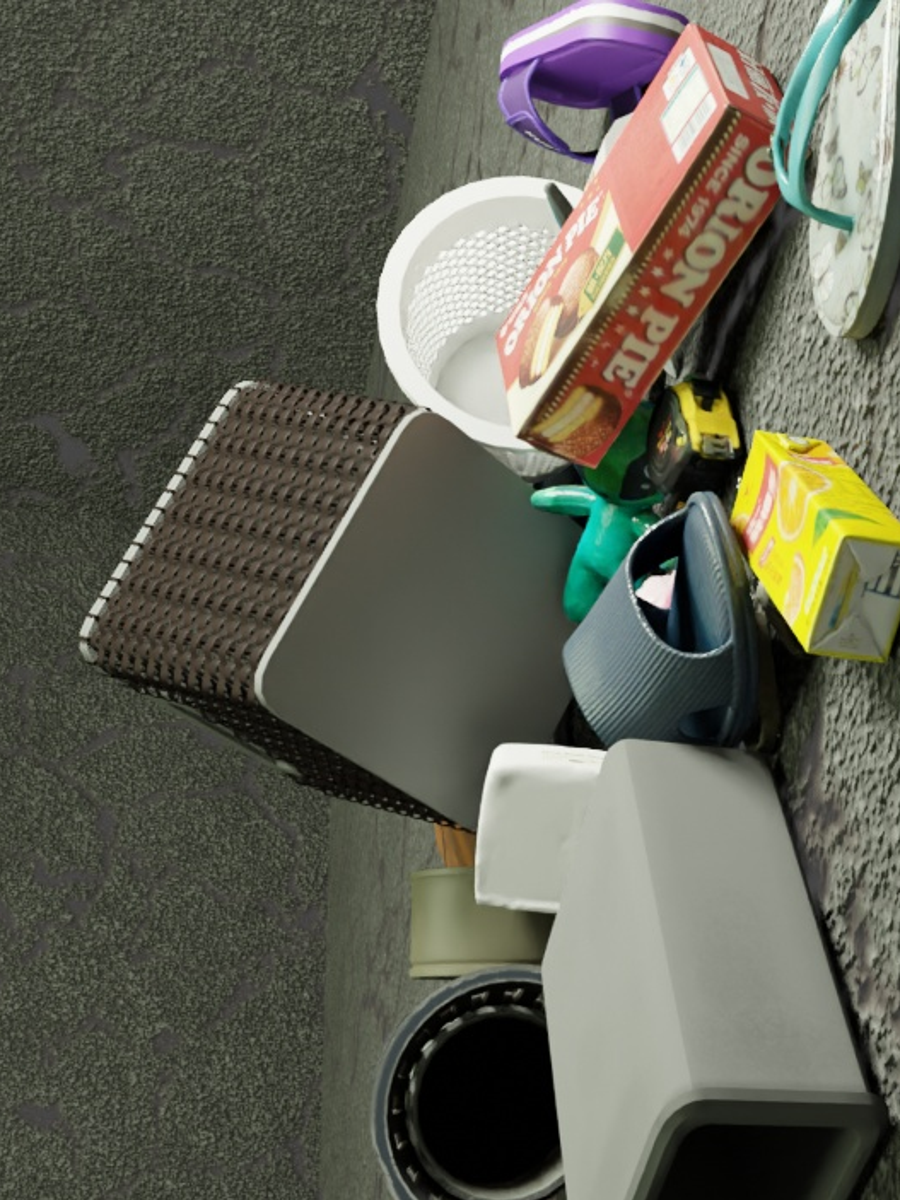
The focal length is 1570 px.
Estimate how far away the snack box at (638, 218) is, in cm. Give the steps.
Edges: (764, 67), (520, 439)
Physical size across the line of sight ≈ 26.1 cm
Size in pixels = sqrt((764 - 520)^2 + (439 - 67)^2) = 445 px
Depth = focal length * physical size / size in pixels = 1570 * 26.1 / 445 = 92.1 cm
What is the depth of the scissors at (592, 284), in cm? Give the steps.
Edges: (601, 188), (602, 378)
Physical size across the line of sight ≈ 12.3 cm
Size in pixels = sqrt((602 - 601)^2 + (378 - 188)^2) = 190 px
Depth = focal length * physical size / size in pixels = 1570 * 12.3 / 190 = 101.6 cm
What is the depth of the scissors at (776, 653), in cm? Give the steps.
Edges: (758, 577), (757, 754)
Physical size across the line of sight ≈ 9.3 cm
Size in pixels = sqrt((758 - 757)^2 + (754 - 577)^2) = 177 px
Depth = focal length * physical size / size in pixels = 1570 * 9.3 / 177 = 82.5 cm
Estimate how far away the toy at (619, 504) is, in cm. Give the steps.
Edges: (674, 386), (570, 620)
Physical size across the line of sight ≈ 16.6 cm
Size in pixels = sqrt((674 - 570)^2 + (620 - 386)^2) = 256 px
Depth = focal length * physical size / size in pixels = 1570 * 16.6 / 256 = 101.8 cm
